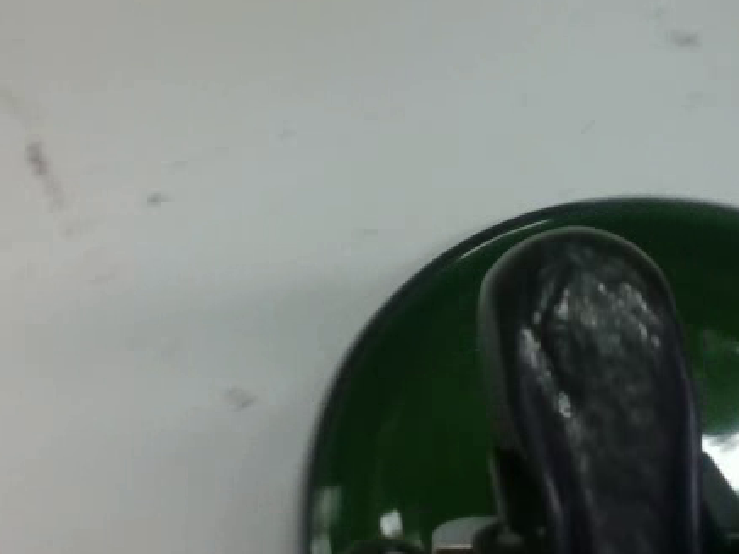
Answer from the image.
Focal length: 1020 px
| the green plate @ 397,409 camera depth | 14.1 inches |
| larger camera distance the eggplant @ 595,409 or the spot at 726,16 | the spot at 726,16 |
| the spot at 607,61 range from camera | 17.0 inches |
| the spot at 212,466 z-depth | 14.8 inches |
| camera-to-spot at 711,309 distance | 14.4 inches |
